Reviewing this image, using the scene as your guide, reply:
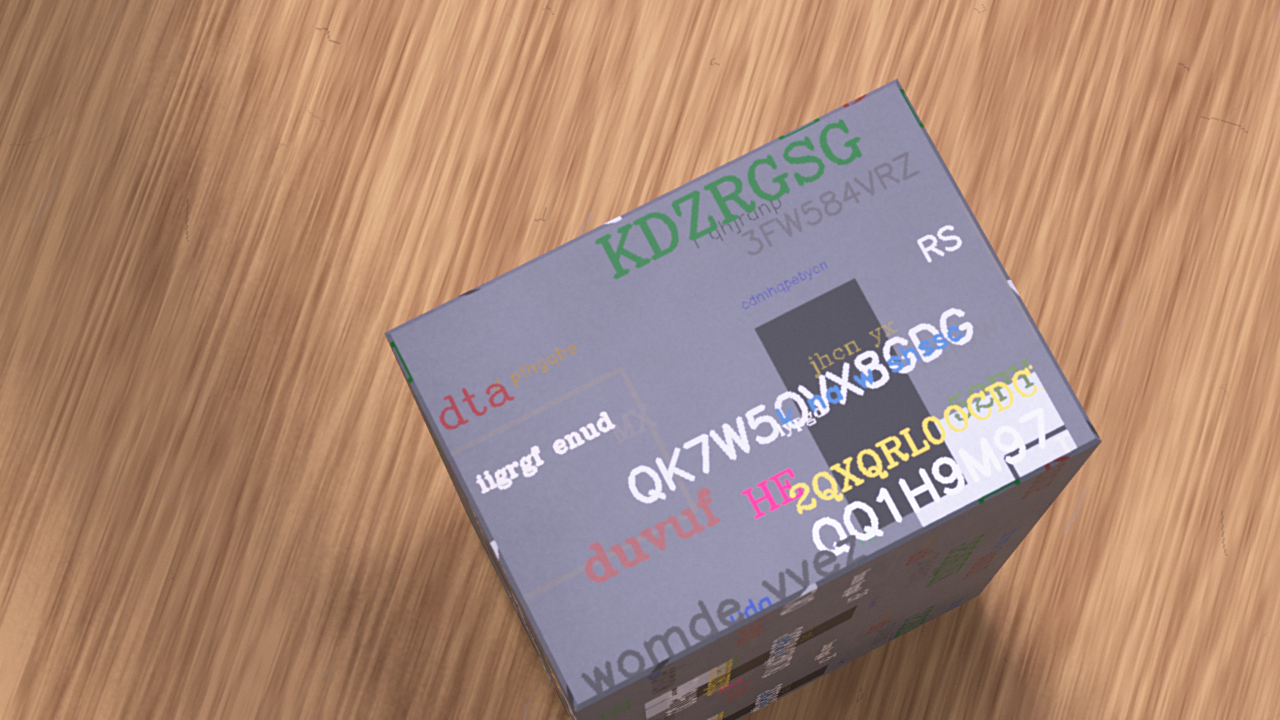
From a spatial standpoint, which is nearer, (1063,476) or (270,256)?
(1063,476)

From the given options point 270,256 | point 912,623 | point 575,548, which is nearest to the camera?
point 575,548

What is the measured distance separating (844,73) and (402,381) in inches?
4.79

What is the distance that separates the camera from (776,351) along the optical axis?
16.09 inches

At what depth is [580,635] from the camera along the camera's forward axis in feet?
1.31

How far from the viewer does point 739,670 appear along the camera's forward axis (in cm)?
46.3

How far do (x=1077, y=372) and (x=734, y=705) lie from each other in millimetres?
116

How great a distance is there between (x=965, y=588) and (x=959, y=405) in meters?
0.14

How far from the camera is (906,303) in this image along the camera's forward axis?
0.41 metres

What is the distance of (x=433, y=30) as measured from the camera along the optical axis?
60.2 centimetres

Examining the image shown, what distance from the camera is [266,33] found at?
603 mm

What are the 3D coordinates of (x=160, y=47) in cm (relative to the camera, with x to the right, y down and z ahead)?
(-10.9, -7.1, 60.2)

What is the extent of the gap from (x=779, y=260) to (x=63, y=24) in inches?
9.97

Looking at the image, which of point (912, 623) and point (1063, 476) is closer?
point (1063, 476)

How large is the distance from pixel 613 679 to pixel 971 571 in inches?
5.04

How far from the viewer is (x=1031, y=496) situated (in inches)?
16.96

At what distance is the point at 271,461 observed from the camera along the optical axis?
580 millimetres

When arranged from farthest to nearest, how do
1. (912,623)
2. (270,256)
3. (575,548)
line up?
(270,256), (912,623), (575,548)

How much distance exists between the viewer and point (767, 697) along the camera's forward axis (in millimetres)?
547

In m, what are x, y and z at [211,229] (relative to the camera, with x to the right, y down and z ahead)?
(-0.096, -0.029, 0.592)

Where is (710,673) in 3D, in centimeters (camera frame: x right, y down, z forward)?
(1.2, 5.3, 44.3)

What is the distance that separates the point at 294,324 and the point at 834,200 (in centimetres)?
20.4

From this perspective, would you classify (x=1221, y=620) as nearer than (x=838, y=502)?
No
